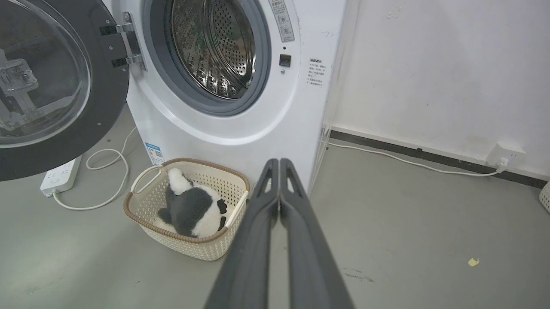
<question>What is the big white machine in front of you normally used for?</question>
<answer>Washing clothes</answer>
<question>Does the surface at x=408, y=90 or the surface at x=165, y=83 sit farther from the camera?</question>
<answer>I think the surface at x=408, y=90.</answer>
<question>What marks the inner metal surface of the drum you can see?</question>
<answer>Many small holes</answer>
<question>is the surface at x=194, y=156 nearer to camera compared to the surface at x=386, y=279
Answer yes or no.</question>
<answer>No.</answer>
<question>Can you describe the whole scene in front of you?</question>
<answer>A white front-loading washing machine stands open against a pale wall on a grey floor. A beige basket holding a grey, white and black soft item sits in front of it, and white cables run along the floor. Your dark gripper reaches in from the bottom of the view.</answer>
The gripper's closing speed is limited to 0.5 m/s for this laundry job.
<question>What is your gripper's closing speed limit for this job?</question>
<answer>My gripper's closing speed is limited to 0.5 m/s.</answer>
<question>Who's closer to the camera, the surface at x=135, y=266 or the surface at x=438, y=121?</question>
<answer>The surface at x=135, y=266, it seems.</answer>
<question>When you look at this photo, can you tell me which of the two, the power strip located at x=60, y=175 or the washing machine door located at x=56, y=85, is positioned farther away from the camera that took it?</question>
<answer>The power strip lies farther out.</answer>
